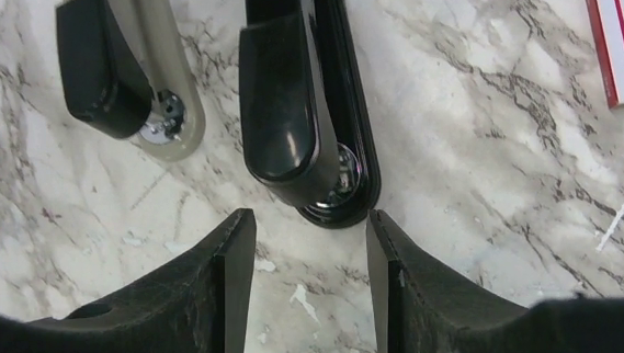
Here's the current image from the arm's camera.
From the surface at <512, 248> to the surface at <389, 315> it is 0.121 meters.
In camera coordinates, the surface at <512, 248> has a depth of 0.191 meters.
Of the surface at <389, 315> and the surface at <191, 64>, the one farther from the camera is the surface at <191, 64>.
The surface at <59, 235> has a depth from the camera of 0.268 meters.
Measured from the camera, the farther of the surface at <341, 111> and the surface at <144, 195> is the surface at <144, 195>.
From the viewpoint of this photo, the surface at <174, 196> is 0.246 meters away.
